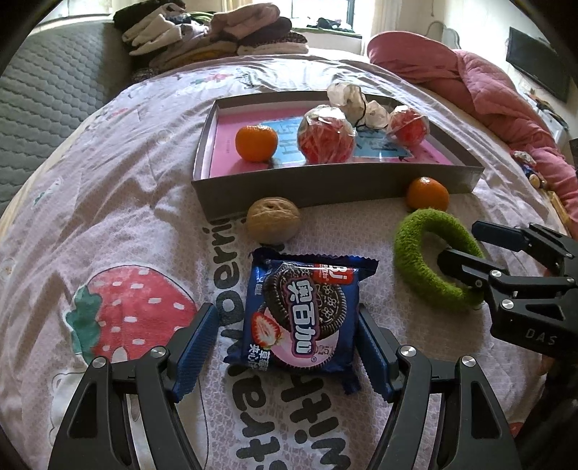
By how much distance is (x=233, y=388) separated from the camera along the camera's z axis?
0.316 feet

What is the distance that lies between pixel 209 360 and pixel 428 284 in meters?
0.13

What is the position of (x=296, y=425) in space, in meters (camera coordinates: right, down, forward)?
(0.006, 0.089, 0.086)

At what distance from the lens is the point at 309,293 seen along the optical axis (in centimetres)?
10.1

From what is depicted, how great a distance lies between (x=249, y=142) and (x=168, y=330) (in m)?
0.16

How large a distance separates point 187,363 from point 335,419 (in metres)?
0.08

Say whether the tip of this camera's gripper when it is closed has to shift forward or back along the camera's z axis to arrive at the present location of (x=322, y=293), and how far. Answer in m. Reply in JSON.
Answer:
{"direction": "back", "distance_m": 0.030}

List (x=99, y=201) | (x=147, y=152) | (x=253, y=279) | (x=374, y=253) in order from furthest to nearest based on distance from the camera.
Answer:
(x=147, y=152) → (x=99, y=201) → (x=374, y=253) → (x=253, y=279)

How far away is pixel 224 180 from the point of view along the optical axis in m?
0.14

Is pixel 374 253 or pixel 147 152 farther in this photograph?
pixel 147 152

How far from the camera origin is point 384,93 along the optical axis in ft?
1.33

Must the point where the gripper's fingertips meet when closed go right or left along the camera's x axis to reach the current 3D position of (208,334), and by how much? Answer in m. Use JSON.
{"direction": "left", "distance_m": 0.037}

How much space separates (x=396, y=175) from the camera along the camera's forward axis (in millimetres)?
159

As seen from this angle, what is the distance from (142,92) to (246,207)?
2.187 feet

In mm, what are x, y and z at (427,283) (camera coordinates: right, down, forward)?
(83, 21, 111)

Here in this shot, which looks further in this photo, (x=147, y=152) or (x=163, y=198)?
(x=147, y=152)

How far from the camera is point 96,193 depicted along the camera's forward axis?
0.601 feet

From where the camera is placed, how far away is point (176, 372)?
0.06 meters

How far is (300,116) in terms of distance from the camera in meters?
0.28

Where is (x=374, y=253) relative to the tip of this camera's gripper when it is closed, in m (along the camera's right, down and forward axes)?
(0.059, -0.031, 0.008)

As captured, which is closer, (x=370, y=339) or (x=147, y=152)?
(x=370, y=339)

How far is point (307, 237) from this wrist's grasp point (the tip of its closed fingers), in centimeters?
4.8

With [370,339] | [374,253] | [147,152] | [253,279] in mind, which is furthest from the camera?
[147,152]

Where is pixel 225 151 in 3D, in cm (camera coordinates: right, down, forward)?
(-6.3, -10.3, 21.7)

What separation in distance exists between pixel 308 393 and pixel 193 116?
376 millimetres

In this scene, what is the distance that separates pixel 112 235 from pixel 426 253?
24.9 centimetres

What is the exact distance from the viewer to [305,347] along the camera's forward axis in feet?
0.30
